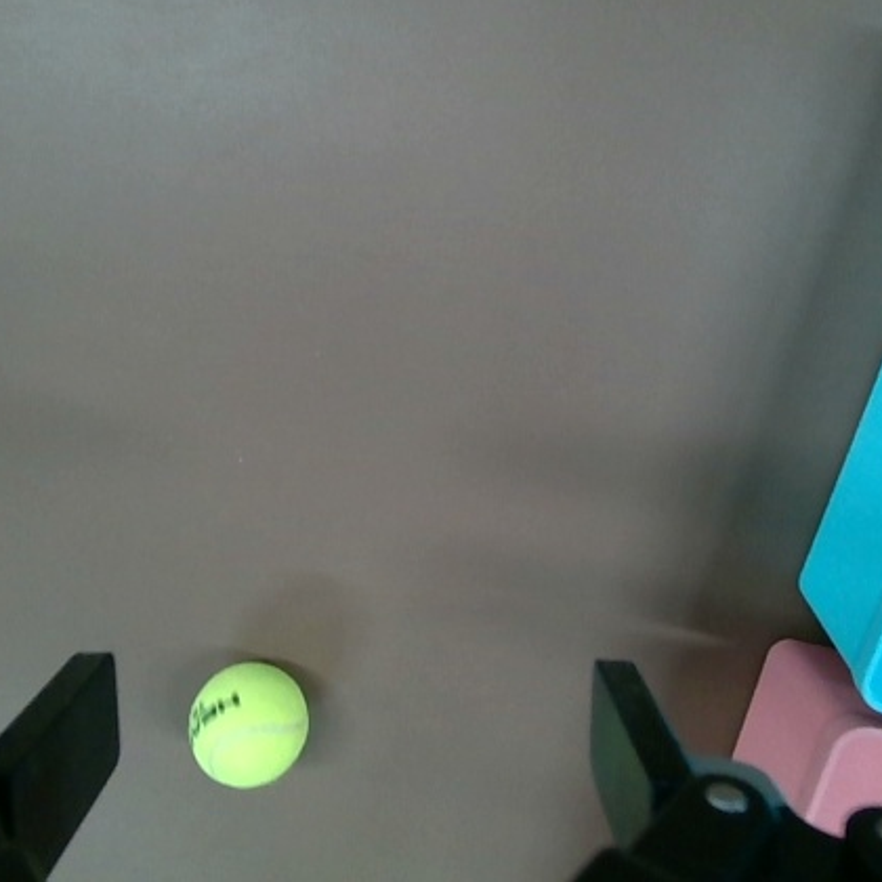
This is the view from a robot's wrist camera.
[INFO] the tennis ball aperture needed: 2.5 in.
